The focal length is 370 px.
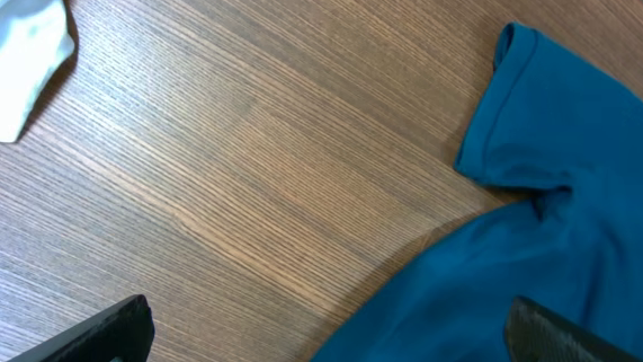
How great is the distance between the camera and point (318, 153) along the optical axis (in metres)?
0.261

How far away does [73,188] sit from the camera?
22.7 cm

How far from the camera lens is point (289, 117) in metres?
0.256

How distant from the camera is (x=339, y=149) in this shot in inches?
10.40

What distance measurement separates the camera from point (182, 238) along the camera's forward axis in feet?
0.790

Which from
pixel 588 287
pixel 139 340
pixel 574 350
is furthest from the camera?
pixel 588 287

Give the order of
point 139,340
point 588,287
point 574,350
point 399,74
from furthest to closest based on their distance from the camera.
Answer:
point 588,287 → point 399,74 → point 139,340 → point 574,350

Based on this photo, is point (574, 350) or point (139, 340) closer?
point (574, 350)

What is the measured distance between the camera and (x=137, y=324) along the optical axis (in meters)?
0.090

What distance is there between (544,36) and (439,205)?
159 millimetres

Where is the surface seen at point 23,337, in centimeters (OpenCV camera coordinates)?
(-17.9, 9.4, 22.1)

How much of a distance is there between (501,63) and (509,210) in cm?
11.7

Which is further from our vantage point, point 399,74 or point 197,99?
point 399,74

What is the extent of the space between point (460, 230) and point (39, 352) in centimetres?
26.6

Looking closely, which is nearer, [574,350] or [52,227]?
[574,350]

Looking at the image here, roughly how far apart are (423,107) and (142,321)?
24.2 cm

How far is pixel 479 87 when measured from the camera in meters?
0.289

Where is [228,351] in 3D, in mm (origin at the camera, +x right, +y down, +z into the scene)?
(-63, 115, 247)

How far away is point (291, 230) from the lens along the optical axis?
0.841ft

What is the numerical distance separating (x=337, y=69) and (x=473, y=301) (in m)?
0.209

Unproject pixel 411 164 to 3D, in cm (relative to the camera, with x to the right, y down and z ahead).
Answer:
(6.8, -1.3, 27.6)

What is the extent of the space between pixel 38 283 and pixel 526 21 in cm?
40.1

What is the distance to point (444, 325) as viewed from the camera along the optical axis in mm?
276
